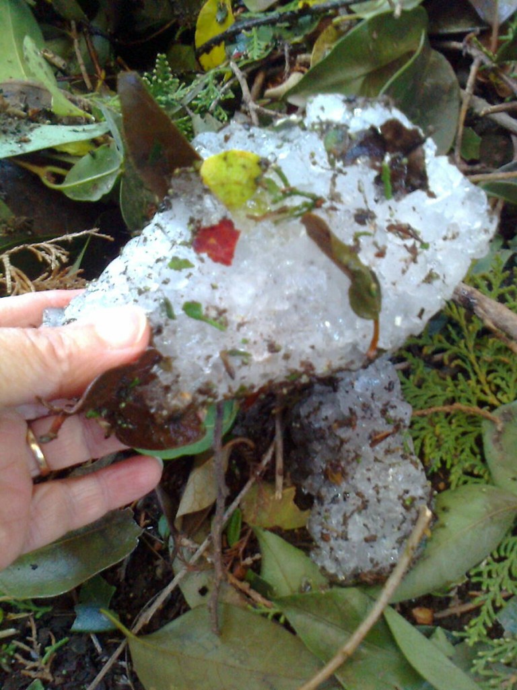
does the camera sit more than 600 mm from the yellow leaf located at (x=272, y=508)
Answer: No.
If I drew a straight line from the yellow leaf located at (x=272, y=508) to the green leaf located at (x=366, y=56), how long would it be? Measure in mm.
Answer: ~193 mm.
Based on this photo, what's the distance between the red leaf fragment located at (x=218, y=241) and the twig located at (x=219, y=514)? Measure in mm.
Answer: ~106 mm.
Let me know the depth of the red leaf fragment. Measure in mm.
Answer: ~287 mm.
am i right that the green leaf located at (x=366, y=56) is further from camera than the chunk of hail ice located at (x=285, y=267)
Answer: Yes.
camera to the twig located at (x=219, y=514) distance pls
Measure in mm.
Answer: ~308 mm.
